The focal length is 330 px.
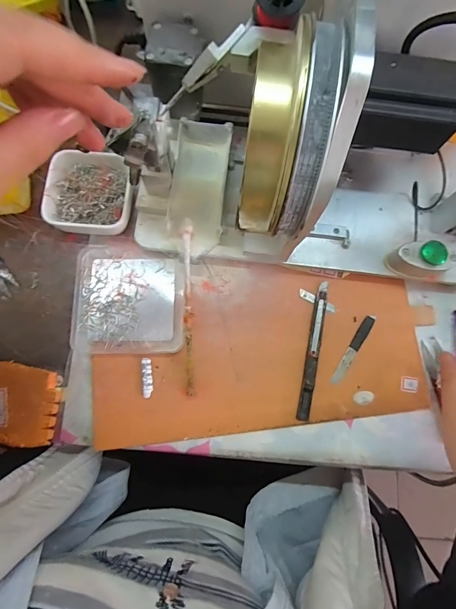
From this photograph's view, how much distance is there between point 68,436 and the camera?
0.31 meters

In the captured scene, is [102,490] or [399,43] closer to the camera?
[399,43]

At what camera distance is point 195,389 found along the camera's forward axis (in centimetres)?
31.7

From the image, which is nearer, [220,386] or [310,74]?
[310,74]

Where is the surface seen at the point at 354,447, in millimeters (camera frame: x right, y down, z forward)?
(120, 135, 316)

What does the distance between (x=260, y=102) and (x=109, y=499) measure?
38.0 centimetres

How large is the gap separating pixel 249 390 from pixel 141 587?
0.544ft

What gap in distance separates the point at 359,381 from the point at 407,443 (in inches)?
2.87

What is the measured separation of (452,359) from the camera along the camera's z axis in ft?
0.95

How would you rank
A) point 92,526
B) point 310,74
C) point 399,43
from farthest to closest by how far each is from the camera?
1. point 92,526
2. point 399,43
3. point 310,74

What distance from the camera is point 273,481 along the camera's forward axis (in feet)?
1.30

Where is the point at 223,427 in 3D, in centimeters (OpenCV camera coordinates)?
(-0.4, 11.6, 31.4)

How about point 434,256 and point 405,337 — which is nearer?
point 434,256

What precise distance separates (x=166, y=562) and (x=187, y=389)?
0.13 metres

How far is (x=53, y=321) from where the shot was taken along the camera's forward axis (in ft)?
1.10

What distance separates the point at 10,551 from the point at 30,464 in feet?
0.32

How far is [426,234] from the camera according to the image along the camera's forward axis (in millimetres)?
346

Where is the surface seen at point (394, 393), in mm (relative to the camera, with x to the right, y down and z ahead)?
(163, 87, 325)

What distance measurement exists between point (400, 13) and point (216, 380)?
33.7 centimetres

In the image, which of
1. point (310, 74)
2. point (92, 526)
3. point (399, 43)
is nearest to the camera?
point (310, 74)

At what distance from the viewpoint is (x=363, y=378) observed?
1.074 ft

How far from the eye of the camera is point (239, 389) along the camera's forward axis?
1.058 feet

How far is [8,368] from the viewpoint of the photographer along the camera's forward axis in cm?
30.9
